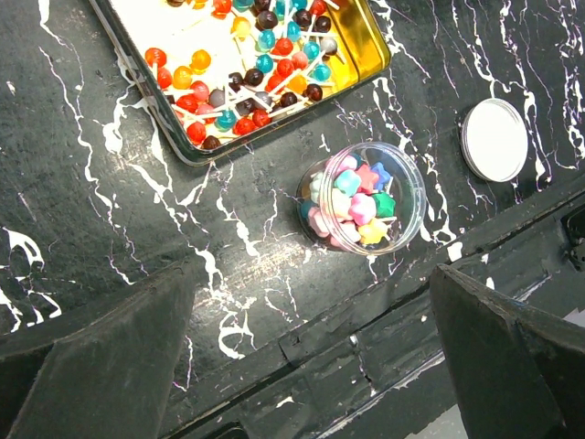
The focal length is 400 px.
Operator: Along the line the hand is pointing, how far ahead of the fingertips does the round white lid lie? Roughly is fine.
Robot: about 10 inches
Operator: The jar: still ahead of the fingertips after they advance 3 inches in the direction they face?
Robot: yes
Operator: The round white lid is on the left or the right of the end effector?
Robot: right
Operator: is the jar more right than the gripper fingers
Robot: yes
